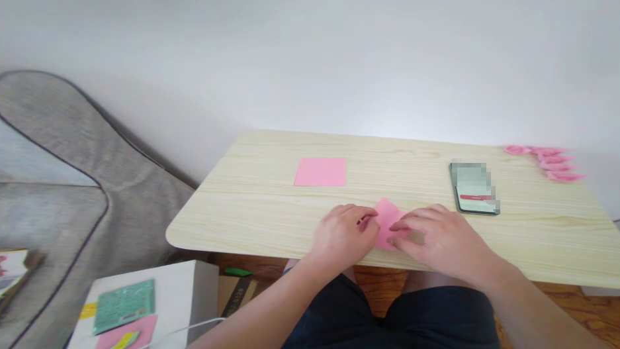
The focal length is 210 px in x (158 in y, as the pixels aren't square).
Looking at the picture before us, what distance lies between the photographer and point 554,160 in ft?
1.251

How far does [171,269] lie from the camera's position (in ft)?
2.073

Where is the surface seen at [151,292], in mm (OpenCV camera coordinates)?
(-396, 404, 589)

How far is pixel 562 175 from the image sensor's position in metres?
0.340

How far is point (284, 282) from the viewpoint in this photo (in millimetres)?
259

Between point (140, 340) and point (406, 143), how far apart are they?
85.6 cm

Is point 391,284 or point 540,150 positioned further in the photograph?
point 391,284

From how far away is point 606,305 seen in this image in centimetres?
57.1

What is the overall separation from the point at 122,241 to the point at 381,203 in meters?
0.756

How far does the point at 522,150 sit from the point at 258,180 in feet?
1.992

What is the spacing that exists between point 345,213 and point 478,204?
0.850 feet

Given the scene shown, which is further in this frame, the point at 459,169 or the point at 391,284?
the point at 391,284

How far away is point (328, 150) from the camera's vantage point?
1.649 ft

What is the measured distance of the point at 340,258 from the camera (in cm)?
25.4

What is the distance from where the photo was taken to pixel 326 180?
1.426 ft

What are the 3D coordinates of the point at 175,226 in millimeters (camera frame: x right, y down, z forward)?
(-228, 124, 416)

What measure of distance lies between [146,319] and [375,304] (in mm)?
700

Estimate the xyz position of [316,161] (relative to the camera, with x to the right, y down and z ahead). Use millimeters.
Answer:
(19, -35, 478)

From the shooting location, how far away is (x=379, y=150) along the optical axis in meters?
0.487

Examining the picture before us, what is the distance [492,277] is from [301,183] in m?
0.360
